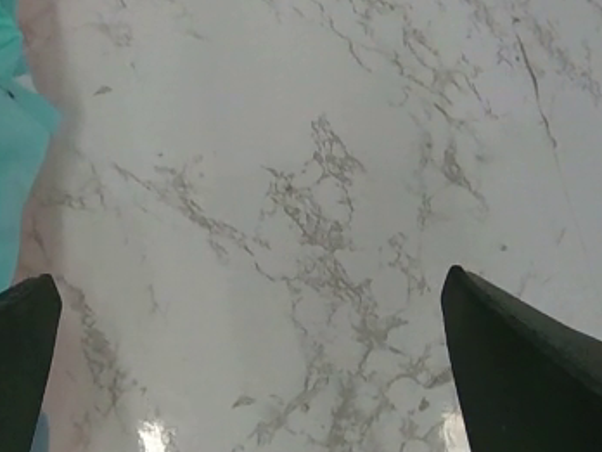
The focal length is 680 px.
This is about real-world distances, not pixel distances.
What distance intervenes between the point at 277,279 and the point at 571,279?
0.192 m

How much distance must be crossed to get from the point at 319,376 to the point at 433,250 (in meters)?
0.111

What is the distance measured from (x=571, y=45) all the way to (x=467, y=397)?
16.41 inches

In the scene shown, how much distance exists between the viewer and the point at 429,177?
1.516ft

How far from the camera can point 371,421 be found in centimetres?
42.8

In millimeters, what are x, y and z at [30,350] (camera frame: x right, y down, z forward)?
(-53, 24, 130)

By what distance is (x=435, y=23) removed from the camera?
486mm

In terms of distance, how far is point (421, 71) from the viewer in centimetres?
47.7

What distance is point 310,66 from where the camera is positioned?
473 millimetres

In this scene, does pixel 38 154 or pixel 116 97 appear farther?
pixel 116 97

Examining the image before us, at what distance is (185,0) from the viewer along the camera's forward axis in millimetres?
476

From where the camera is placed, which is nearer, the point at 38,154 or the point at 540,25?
the point at 38,154

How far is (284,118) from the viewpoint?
46.4 centimetres

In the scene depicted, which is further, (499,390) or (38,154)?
(38,154)

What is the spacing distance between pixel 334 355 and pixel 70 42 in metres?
0.281

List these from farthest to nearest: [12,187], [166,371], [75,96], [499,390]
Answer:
[75,96] > [166,371] > [12,187] > [499,390]

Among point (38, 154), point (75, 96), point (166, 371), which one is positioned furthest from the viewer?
point (75, 96)

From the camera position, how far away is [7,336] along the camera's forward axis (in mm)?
118

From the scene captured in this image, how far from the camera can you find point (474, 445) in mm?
135

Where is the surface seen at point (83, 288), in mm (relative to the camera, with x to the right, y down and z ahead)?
(-140, 40, 431)

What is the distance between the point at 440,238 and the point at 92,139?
0.242 metres

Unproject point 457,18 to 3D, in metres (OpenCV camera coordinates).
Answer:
(0.111, -0.148, 0.488)

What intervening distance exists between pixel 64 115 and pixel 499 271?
309mm
